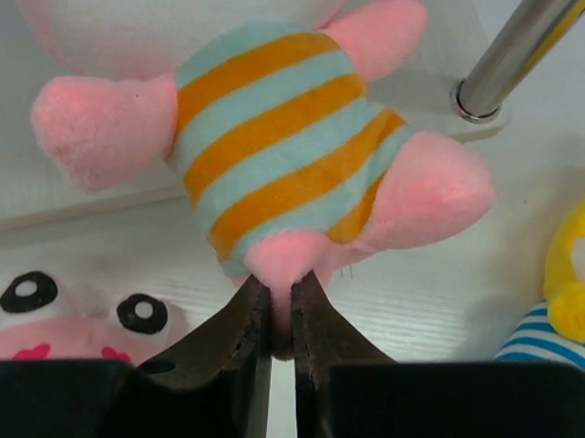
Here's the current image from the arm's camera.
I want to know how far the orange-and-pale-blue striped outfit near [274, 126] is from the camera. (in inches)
5.5 inches
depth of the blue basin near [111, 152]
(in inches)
no blue basin in this image
